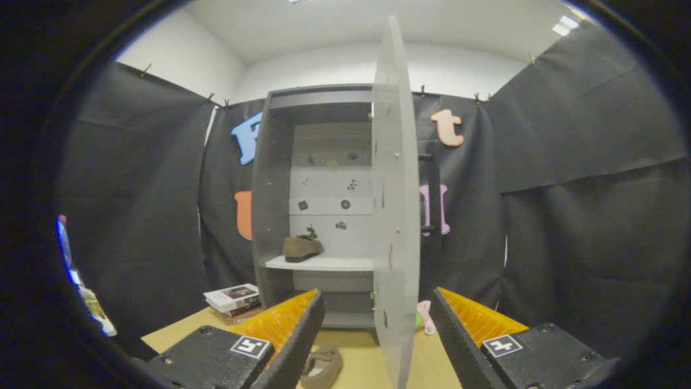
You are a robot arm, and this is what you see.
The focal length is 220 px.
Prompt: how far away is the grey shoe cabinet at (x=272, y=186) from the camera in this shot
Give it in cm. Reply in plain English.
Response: Relative to the camera, the grey shoe cabinet at (x=272, y=186) sits at a depth of 72.1 centimetres.

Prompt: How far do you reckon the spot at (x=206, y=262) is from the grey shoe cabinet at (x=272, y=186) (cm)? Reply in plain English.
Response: Taking depth into account, the spot at (x=206, y=262) and the grey shoe cabinet at (x=272, y=186) are 84.1 centimetres apart.

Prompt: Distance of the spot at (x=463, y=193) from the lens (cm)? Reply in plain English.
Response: The distance from the camera to the spot at (x=463, y=193) is 96.2 centimetres.

